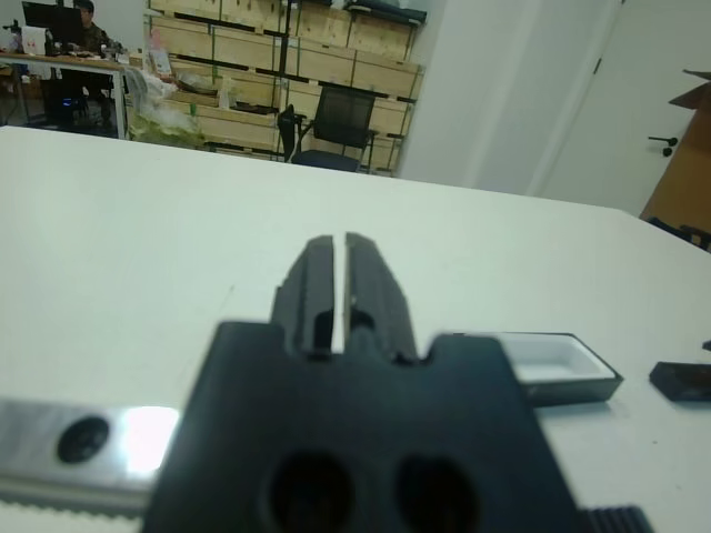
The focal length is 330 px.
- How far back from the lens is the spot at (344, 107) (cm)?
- 221.2 cm
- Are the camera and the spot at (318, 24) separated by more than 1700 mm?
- Yes
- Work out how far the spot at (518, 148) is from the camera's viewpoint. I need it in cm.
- 256.1 cm
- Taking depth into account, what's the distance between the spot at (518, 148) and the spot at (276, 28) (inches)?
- 81.2 in
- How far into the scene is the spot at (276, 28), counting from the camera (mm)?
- 2438 mm
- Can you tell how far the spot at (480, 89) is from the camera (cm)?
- 243.2 cm
